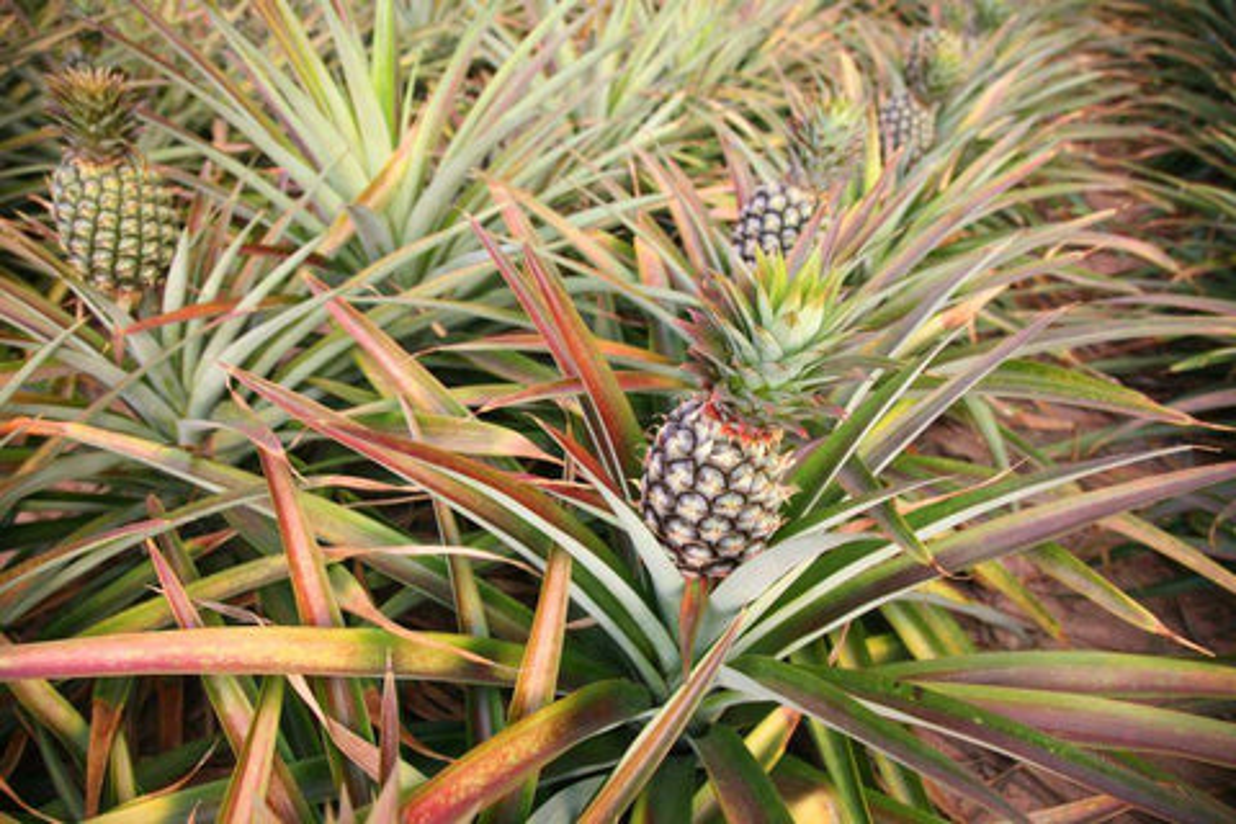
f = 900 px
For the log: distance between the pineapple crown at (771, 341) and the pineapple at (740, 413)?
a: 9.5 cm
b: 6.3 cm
b: 6.3 cm
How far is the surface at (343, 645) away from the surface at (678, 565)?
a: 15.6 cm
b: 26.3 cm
b: 26.3 cm
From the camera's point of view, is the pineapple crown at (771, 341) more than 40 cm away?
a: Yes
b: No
a: Yes
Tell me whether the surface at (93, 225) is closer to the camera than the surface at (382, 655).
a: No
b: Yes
a: No
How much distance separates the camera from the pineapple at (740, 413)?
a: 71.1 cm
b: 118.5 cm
a: 71.1 cm
